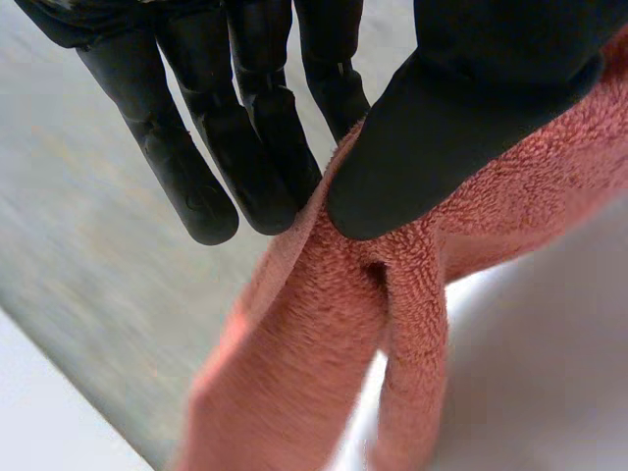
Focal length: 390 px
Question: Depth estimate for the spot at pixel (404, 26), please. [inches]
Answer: 27.0 inches

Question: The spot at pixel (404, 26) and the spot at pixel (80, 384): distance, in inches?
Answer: 32.0 inches

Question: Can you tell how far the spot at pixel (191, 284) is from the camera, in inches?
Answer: 24.6 inches

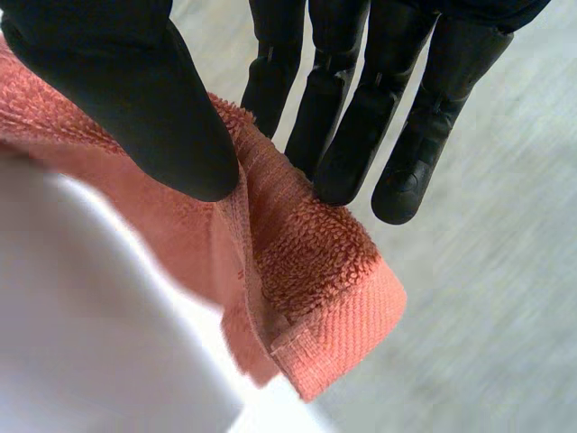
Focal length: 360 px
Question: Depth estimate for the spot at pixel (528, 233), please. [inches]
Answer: 20.7 inches

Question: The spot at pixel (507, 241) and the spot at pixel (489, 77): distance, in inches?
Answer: 10.7 inches

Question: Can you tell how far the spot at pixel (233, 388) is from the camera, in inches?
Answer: 19.0 inches

